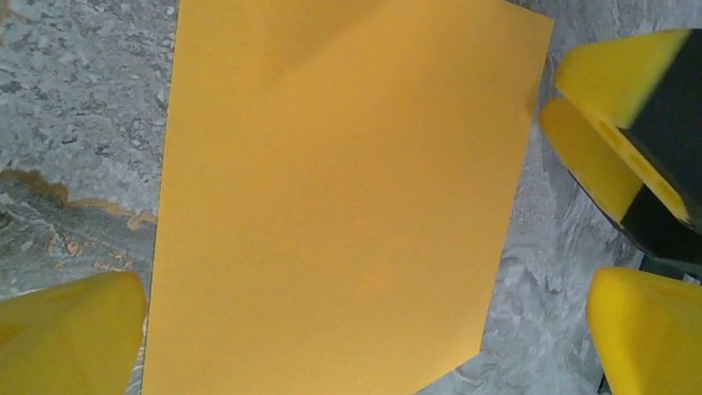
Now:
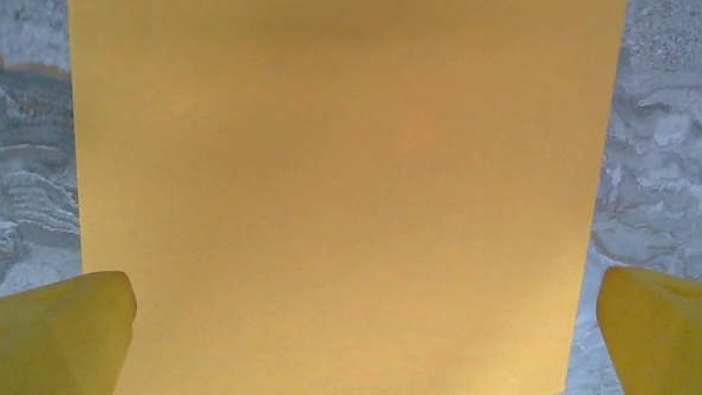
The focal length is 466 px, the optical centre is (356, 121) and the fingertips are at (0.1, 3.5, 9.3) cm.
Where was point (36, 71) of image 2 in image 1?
[96, 208]
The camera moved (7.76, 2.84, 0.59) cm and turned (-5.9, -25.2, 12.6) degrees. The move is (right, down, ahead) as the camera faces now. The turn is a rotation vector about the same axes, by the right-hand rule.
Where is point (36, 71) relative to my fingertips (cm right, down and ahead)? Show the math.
In image 1: (96, 208)
Lens distortion: small
With the camera's turn undone = (96, 208) rotated by (5.9, 25.2, -12.6) degrees = (341, 178)
Disparity in x = 341 - 36 = 305 px
Pixels from centre = 341 - 356 = -15 px
Depth = (focal length * move right - pixels from centre * move ahead) / disparity = (466 * 7.76 - (-15) * 0.59) / 305 = (3616.16 - (-8.85)) / 305 = 3625.01 / 305 = 11.9 cm
Right of the camera = (x - centre x) * depth / focal length = (36 - 356) * 11.9 / 466 = -8.2 cm
Down from the camera = (y - centre y) * depth / focal length = (71 - 121) * 11.9 / 466 = -1.3 cm
From the fingertips = (right, down, depth) - fingertips = (-8.2, -1.3, 11.9) - (0.1, 3.5, 9.3) = (-8.3, -4.8, 2.6) cm
Between the fingers? no
